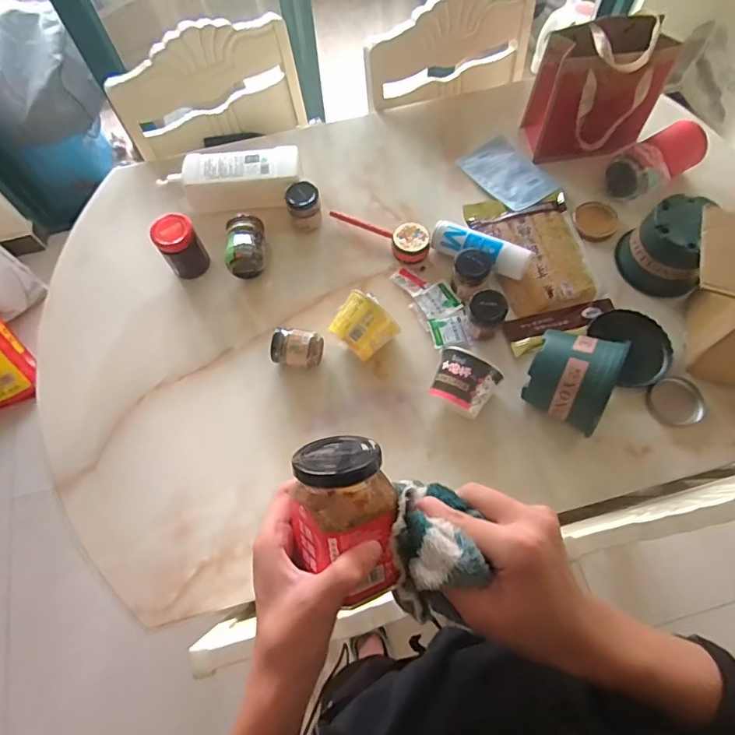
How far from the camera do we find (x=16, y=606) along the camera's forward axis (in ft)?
4.42

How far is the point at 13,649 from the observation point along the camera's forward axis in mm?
1302

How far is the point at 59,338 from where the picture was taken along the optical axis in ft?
2.60

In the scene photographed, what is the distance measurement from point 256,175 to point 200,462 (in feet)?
1.61

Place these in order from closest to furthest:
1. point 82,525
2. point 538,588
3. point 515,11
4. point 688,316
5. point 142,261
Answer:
1. point 538,588
2. point 82,525
3. point 688,316
4. point 142,261
5. point 515,11

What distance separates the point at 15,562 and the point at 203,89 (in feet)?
4.46

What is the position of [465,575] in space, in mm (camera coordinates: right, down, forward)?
(57, 121, 284)

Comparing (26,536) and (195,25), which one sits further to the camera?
(26,536)

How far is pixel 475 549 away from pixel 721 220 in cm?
59.5

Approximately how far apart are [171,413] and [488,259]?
549 millimetres

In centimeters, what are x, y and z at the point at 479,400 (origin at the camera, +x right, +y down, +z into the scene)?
(15.7, 4.7, 68.6)

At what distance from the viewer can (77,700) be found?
127.6cm

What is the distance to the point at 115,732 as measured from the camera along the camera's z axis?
4.144 feet

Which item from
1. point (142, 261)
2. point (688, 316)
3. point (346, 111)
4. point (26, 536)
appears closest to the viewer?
point (688, 316)

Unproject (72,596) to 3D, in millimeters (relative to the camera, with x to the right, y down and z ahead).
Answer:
(-833, 648, 1379)

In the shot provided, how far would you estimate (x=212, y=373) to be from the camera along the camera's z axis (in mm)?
773

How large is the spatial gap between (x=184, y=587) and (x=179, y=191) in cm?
64.9

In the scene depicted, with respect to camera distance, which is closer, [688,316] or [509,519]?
[509,519]

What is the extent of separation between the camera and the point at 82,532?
0.69 m

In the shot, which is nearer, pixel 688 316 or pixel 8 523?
pixel 688 316

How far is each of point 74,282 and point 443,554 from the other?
819 millimetres

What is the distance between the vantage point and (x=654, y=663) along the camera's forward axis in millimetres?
304

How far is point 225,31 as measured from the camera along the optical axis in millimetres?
913
